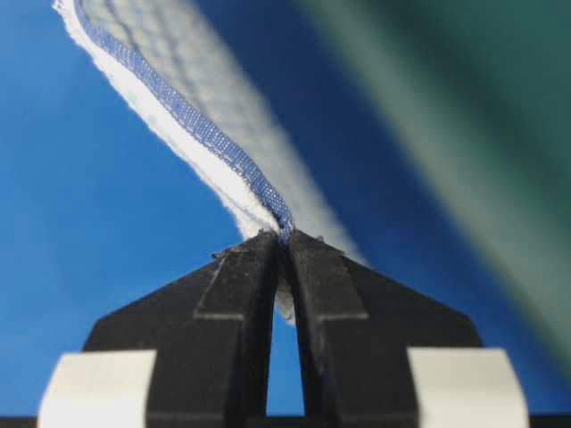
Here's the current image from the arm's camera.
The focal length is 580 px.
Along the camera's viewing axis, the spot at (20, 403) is 34 cm out.
